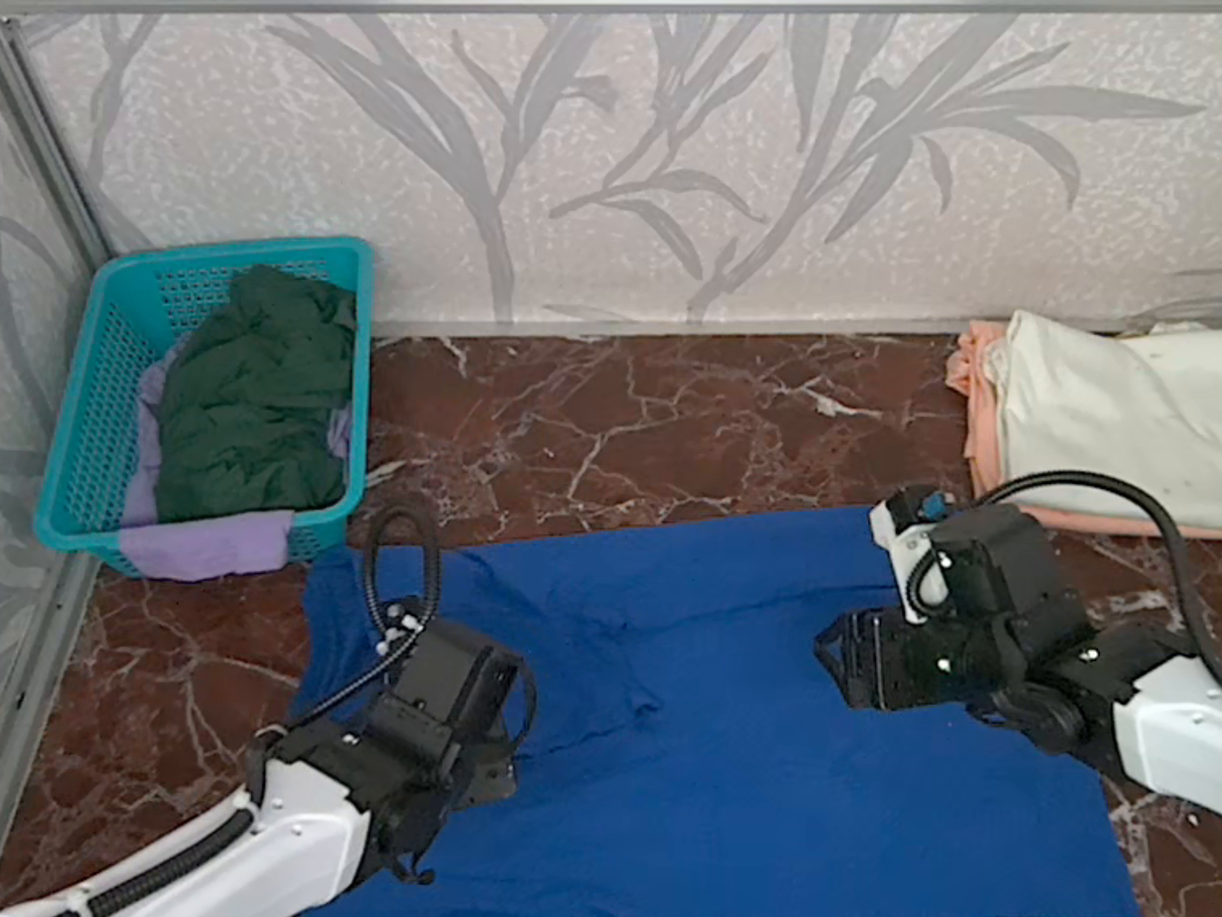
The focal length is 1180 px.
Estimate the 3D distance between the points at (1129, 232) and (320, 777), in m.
0.968
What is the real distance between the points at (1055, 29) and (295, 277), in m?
0.755
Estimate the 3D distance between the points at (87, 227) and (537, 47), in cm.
47.5
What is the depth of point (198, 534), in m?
0.971
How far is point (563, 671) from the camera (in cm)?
96.8
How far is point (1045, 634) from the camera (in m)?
0.686
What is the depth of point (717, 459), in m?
1.141
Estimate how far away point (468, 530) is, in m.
1.084
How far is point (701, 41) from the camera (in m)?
1.038
